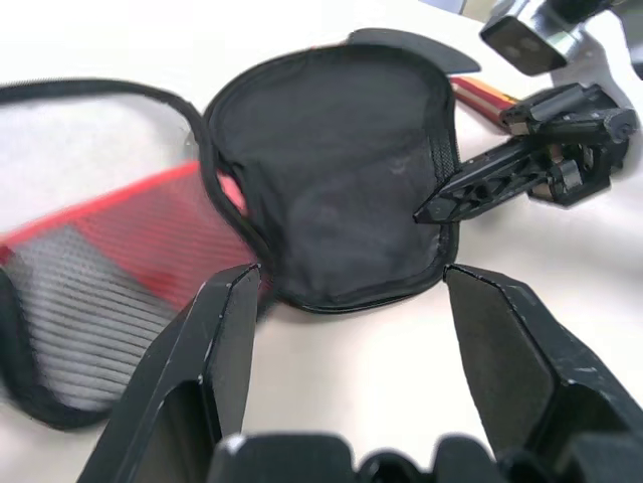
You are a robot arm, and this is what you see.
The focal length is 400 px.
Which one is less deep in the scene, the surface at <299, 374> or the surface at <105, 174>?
surface at <299, 374>
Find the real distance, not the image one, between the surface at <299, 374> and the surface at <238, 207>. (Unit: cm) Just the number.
9.4
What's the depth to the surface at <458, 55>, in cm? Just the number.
45.8
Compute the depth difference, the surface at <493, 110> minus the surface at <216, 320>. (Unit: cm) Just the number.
29.6
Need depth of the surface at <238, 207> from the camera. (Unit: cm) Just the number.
21.4
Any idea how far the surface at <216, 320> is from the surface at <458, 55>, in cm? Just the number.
48.7
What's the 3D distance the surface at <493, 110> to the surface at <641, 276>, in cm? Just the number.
19.0
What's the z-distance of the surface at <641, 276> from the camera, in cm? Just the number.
25.0
